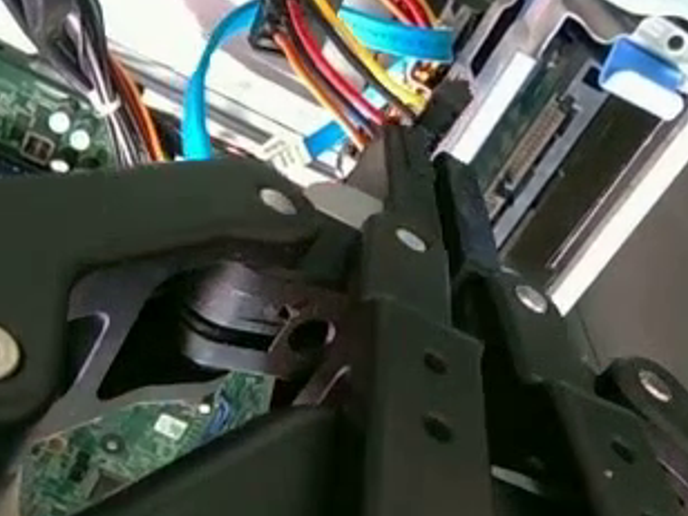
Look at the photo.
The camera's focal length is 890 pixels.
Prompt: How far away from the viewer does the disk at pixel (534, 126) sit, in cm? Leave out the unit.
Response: 19.4

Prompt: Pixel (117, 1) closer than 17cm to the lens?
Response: Nope.

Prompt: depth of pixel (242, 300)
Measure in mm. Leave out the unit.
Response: 111

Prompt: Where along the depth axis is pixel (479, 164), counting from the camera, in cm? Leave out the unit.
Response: 20.5

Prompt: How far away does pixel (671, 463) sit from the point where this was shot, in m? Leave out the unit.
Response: 0.109

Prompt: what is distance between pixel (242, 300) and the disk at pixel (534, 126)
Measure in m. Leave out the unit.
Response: 0.105

